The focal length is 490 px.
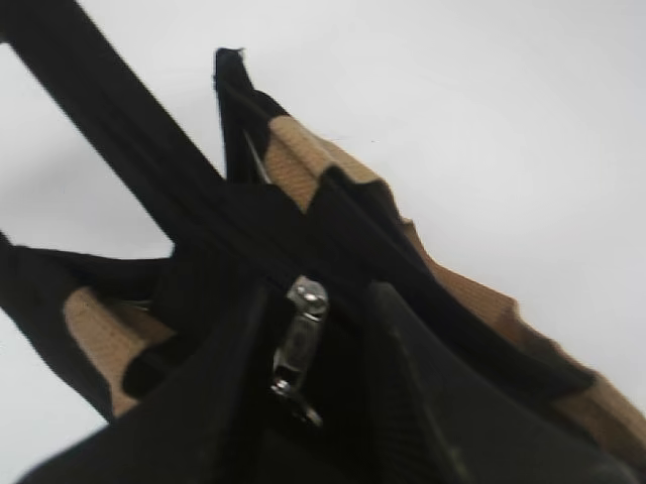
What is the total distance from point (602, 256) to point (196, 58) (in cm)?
34.3

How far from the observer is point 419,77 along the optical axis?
0.423 meters

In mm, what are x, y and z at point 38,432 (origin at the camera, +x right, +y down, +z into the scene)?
(-158, 115, 275)

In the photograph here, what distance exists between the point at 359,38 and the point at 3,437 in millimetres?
384

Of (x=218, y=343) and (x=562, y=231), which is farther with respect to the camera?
(x=562, y=231)

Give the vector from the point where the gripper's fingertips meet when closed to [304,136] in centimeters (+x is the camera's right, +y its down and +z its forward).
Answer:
(-0.4, -4.8, 0.9)

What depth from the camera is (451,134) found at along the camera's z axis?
39.8cm

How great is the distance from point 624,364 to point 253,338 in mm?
305

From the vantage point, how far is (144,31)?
41.5cm

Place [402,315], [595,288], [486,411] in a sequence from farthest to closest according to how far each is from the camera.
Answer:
[595,288] > [402,315] > [486,411]

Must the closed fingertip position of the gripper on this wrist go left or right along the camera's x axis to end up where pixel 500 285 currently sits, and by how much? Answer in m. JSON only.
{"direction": "right", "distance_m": 0.119}

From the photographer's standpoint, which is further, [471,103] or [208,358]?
[471,103]

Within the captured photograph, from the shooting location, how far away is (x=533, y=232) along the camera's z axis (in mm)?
359

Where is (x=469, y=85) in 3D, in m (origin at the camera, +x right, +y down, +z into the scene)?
(0.123, -0.118, 0.425)

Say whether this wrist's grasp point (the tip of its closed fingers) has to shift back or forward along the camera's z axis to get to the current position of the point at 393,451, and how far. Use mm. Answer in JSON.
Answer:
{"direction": "back", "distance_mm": 28}

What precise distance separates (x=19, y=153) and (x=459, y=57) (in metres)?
0.361

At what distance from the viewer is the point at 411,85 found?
0.418 metres

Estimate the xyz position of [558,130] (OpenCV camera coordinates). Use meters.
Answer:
(0.191, -0.076, 0.408)

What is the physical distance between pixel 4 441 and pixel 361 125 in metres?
0.310

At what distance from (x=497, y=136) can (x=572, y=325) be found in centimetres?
15.7

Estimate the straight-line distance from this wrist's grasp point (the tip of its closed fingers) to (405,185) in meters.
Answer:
0.264

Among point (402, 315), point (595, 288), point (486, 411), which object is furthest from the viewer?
point (595, 288)

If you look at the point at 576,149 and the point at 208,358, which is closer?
the point at 208,358

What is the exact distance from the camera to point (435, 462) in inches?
2.45

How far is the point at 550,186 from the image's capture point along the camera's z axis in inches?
14.99

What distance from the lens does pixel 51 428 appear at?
0.277 meters

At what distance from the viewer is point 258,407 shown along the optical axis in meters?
0.101
